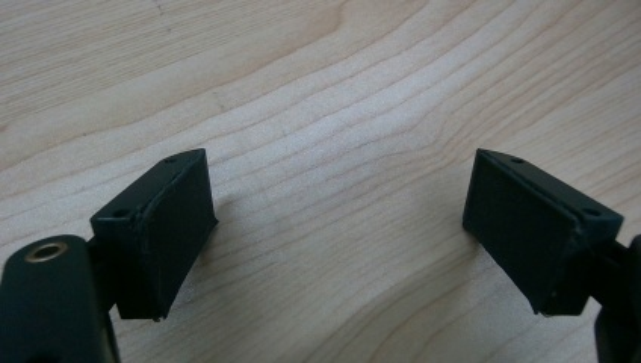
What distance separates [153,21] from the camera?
0.433ft

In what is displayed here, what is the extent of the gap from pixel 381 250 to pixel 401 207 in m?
0.015

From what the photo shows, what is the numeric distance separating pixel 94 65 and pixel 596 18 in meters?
0.209

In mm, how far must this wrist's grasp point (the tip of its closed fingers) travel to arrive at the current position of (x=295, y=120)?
34

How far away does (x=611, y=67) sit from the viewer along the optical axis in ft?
0.432

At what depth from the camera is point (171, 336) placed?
3.44 inches

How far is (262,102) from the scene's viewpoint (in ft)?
0.388

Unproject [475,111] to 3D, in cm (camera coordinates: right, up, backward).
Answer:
(5.8, 2.6, -12.0)

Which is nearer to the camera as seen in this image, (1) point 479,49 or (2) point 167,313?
(2) point 167,313

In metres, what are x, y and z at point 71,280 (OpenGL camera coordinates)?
(-0.040, -0.016, -0.052)

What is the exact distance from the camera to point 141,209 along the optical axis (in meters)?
0.062

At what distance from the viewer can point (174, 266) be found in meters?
0.071

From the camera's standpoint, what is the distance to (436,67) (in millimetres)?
128

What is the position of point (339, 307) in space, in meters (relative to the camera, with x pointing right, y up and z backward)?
(0.006, -0.036, -0.092)

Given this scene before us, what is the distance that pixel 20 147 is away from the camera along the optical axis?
0.353 feet

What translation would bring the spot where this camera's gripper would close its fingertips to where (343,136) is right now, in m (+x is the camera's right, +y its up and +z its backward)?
(-0.002, 0.022, -0.001)

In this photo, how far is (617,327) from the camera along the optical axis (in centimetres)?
5.9

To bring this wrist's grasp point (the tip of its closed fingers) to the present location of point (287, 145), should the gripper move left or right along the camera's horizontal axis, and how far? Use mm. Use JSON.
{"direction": "left", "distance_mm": 21}

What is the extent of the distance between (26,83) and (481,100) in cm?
16.7

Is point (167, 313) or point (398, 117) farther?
point (398, 117)

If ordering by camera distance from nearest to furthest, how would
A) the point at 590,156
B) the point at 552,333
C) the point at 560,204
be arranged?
the point at 560,204, the point at 552,333, the point at 590,156

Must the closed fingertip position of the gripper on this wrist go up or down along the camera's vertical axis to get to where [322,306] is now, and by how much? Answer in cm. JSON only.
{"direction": "down", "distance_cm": 2.9}

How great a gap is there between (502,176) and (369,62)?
0.070 m

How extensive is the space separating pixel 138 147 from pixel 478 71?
0.422 feet

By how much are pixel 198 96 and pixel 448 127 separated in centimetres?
9.1

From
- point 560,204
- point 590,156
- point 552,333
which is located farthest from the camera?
point 590,156

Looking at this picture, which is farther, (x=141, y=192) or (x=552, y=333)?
(x=552, y=333)
